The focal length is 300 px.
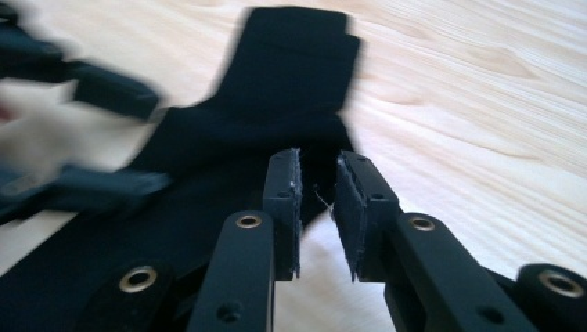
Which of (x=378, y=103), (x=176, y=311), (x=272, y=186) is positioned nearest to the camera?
(x=176, y=311)

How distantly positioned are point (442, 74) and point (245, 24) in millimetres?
135

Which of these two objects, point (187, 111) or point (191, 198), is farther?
point (187, 111)

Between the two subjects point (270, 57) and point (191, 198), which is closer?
point (191, 198)

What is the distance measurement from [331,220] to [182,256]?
0.198 feet

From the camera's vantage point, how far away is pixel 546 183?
0.145 metres

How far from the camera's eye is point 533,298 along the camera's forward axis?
0.054 m

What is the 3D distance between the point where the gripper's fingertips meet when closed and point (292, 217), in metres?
0.040

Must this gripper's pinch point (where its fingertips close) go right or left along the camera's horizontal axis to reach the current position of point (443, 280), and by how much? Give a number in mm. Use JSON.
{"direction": "right", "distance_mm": 18}

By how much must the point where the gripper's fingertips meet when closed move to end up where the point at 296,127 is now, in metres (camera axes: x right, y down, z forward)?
(-0.007, -0.024, 0.025)

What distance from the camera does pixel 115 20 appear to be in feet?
0.718

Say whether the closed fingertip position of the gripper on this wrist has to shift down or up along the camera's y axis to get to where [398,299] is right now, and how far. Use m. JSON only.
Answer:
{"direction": "down", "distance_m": 0.023}

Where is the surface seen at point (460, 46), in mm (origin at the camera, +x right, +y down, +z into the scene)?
(111, -80, 199)

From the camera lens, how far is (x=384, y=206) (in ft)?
0.234

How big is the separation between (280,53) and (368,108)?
68mm

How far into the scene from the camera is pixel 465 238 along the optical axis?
13.1 cm

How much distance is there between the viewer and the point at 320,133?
13.4cm

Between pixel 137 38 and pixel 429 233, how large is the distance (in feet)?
0.733

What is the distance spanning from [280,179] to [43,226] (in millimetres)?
126

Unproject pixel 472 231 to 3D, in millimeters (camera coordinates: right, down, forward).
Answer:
(80, 29, 133)

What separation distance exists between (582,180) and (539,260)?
2.09 inches

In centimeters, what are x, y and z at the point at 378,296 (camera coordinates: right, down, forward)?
(3.4, 5.2, 11.9)

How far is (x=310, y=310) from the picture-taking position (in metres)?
0.117

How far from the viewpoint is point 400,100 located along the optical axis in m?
0.174

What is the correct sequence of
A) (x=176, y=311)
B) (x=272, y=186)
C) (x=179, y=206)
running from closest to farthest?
(x=176, y=311)
(x=272, y=186)
(x=179, y=206)

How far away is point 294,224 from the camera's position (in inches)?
2.95
